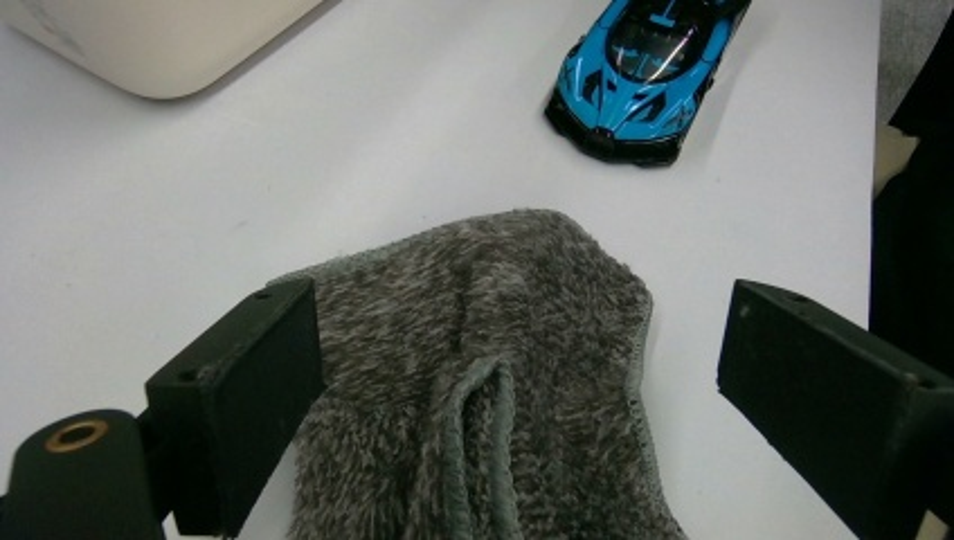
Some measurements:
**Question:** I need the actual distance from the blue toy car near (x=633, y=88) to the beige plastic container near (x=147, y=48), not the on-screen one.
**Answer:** 222 millimetres

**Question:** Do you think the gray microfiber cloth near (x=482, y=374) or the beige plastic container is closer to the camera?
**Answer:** The gray microfiber cloth

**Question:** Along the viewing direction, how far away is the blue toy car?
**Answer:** 225 millimetres

